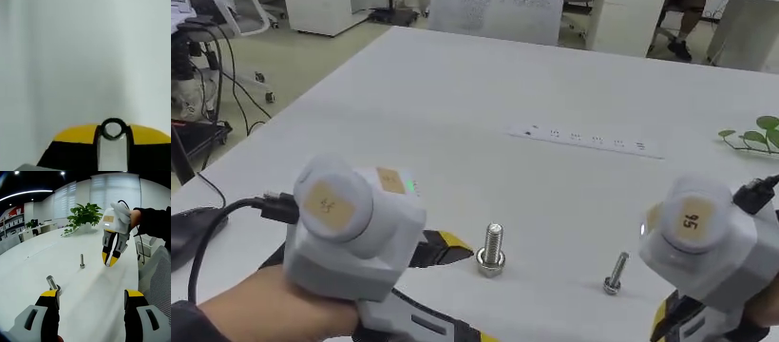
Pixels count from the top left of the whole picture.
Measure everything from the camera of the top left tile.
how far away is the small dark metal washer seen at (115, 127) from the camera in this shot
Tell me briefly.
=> 0.133 metres, roughly.
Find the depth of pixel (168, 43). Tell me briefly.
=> Somewhere near 0.153 metres.
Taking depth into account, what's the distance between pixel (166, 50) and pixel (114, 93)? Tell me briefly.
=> roughly 0.062 metres
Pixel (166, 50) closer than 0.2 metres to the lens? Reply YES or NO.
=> YES
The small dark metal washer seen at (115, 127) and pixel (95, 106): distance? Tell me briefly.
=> Roughly 0.034 metres in a straight line.
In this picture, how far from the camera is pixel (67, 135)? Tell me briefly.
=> That's 0.096 metres.
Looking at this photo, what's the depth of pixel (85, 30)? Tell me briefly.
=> About 0.160 metres.
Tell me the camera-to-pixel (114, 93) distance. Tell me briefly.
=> Pixel (114, 93) sits about 0.159 metres away.
